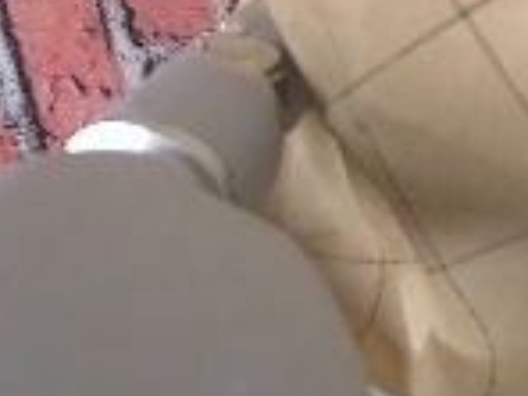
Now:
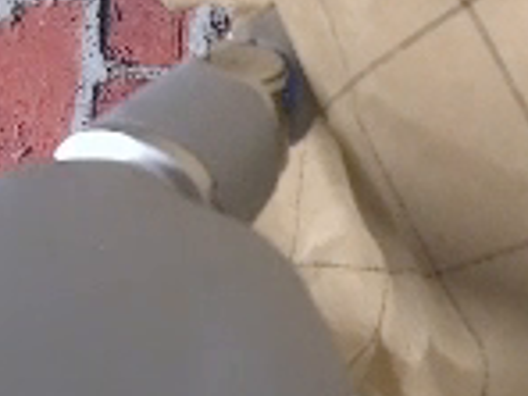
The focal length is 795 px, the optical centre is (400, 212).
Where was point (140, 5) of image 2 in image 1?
out of view
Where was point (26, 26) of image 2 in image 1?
out of view
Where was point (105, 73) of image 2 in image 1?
out of view
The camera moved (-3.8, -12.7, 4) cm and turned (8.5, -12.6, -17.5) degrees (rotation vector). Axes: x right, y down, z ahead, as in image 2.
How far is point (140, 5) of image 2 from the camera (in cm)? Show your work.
Match in image 1: out of view, so can't triangulate
Depth by eye ≈ 50.5 cm
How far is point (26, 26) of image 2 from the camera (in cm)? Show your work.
Match in image 1: out of view, so can't triangulate
Depth by eye ≈ 49.0 cm
